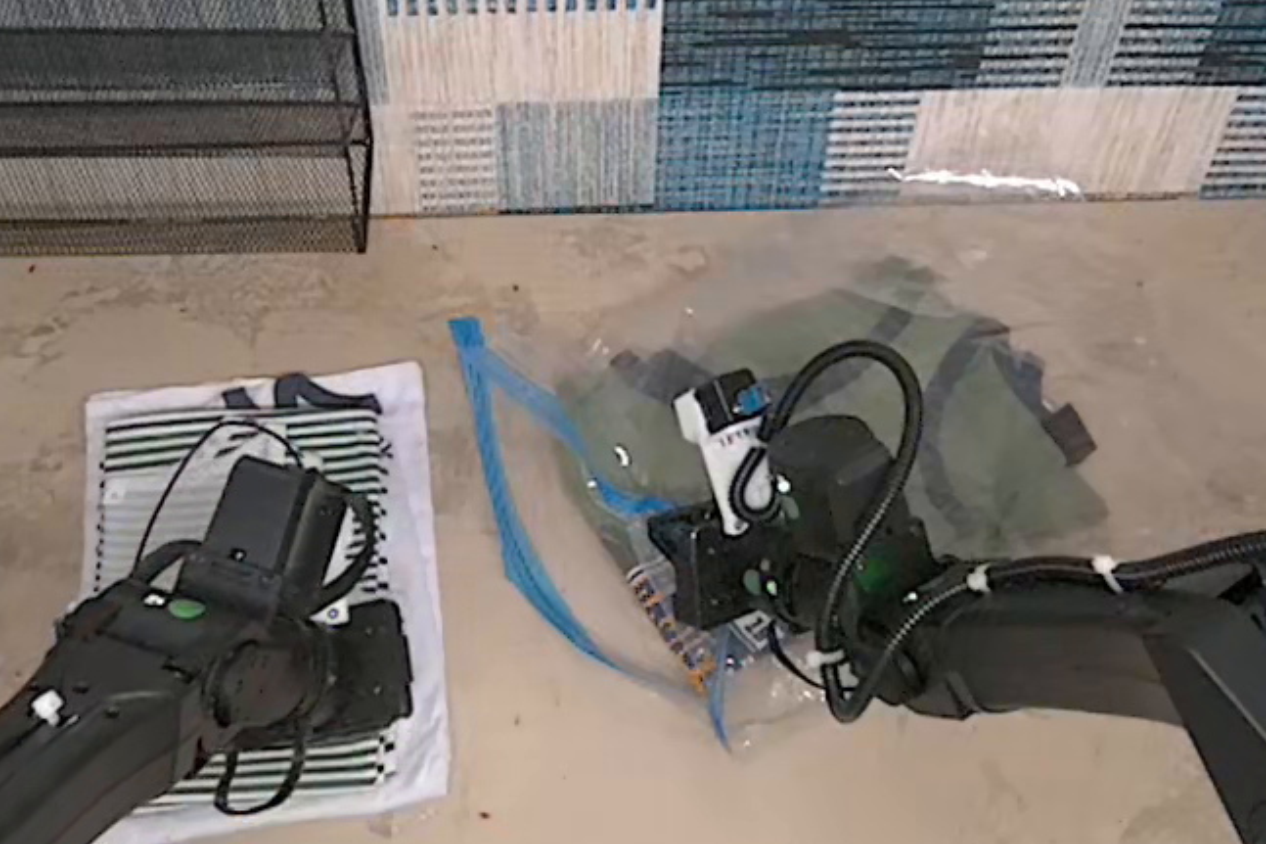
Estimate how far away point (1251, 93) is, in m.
1.184
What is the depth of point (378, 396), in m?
1.105
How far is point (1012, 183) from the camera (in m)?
1.245
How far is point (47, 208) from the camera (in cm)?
124.7
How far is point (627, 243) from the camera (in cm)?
122.8
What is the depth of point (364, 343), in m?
1.164
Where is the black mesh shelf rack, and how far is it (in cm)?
(51, 32), 112.2 cm
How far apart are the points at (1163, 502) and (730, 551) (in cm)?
37.2
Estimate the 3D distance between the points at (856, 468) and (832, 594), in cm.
6.6
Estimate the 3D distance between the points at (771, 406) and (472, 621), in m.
0.260
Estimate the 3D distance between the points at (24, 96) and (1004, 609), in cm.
85.0
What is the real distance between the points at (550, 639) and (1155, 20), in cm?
65.8
